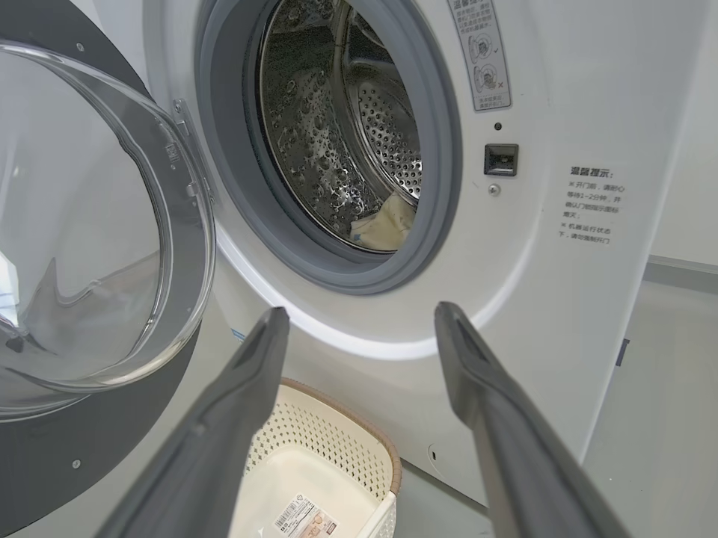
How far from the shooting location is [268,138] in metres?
0.499

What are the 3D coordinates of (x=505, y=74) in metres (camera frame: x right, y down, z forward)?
(0.090, -0.120, 0.222)

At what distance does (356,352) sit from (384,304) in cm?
8.8

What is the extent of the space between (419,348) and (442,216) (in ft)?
0.535

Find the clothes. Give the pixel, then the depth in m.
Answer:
(387, 223), 0.530 m

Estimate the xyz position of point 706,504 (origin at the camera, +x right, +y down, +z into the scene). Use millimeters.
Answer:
(456, 310, 455)

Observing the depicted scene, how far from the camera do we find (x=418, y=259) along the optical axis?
1.130 ft

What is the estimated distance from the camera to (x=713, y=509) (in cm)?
45.0

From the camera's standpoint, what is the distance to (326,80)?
65.7 centimetres

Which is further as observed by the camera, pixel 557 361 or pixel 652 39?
pixel 557 361

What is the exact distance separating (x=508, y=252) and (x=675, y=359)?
609mm

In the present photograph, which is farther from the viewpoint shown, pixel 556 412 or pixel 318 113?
pixel 318 113

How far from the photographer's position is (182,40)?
1.276 ft

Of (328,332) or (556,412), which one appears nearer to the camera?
(556,412)

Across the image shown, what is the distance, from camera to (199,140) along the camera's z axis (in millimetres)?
464

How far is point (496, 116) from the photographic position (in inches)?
9.46

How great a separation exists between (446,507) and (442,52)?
0.548 m

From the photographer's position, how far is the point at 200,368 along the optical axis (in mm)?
813
